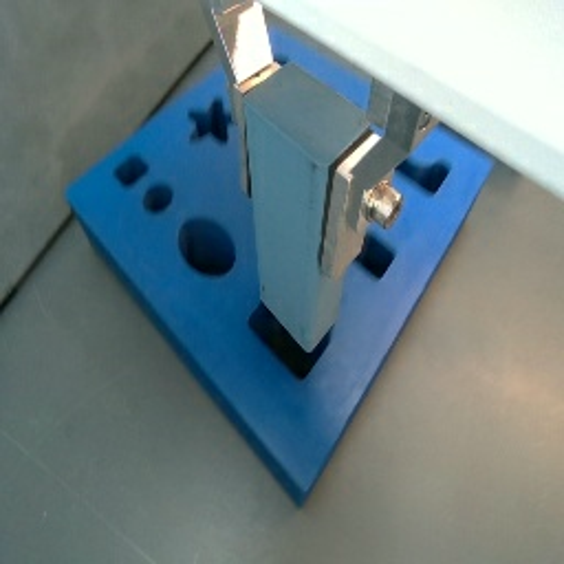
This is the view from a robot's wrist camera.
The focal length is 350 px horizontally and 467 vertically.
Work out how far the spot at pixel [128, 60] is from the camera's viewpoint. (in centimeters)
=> About 34.5 centimeters.
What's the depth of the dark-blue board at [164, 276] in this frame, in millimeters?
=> About 217 millimeters.
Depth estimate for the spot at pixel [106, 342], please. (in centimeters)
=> About 25.3 centimeters.
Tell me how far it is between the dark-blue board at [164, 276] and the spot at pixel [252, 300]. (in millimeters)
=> About 58 millimeters.
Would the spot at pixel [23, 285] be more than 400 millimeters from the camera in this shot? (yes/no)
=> No.
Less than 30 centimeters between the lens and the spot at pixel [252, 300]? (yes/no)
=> Yes.
